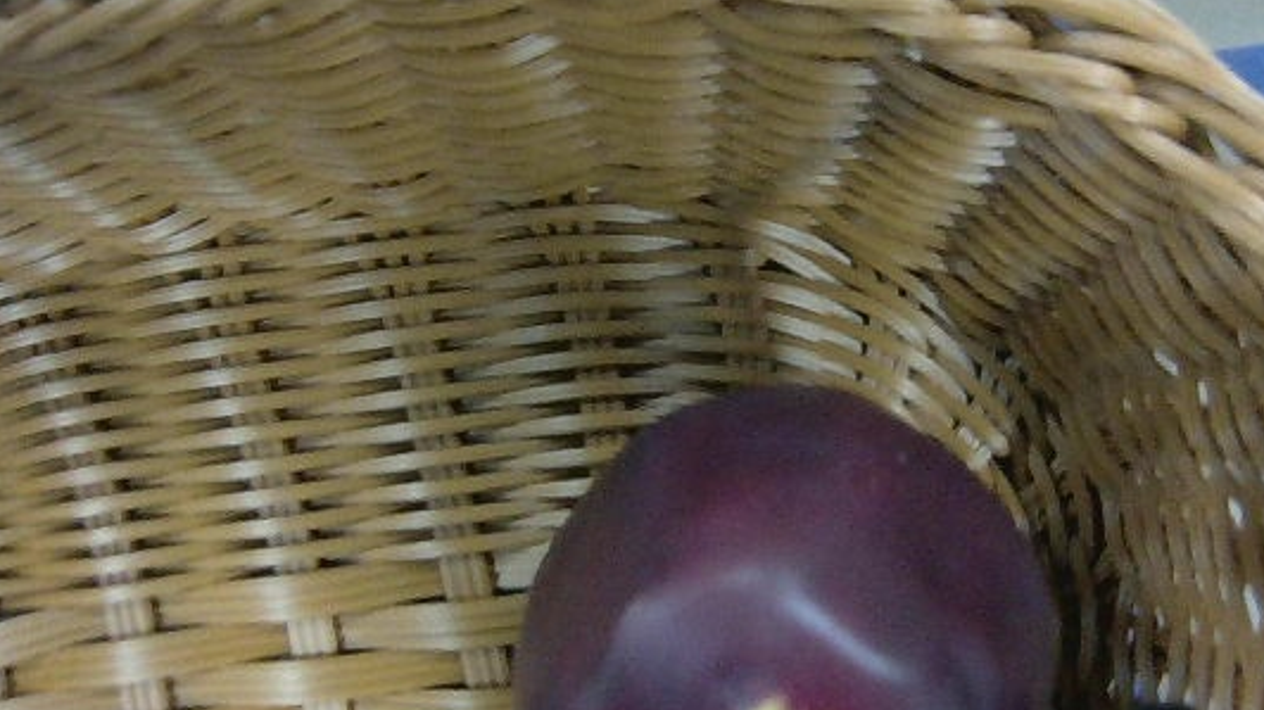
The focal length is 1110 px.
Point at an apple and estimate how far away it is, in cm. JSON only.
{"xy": [787, 647], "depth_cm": 14.0}
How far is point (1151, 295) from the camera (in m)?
0.168
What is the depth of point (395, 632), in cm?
21.1
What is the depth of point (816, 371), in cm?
20.7
